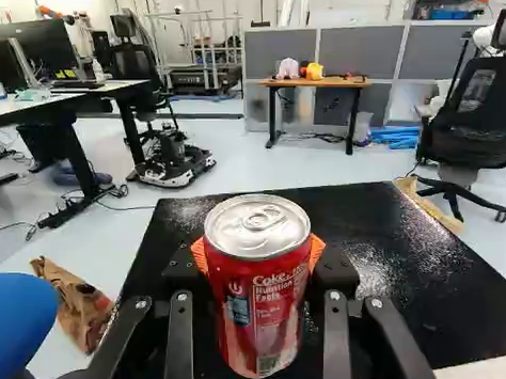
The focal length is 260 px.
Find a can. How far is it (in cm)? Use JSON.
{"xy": [257, 234], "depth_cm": 12.9}
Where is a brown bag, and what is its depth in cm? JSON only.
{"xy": [83, 314], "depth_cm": 93.4}
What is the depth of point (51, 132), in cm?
269.9
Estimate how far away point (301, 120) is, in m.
3.067
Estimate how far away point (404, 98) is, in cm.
285.2
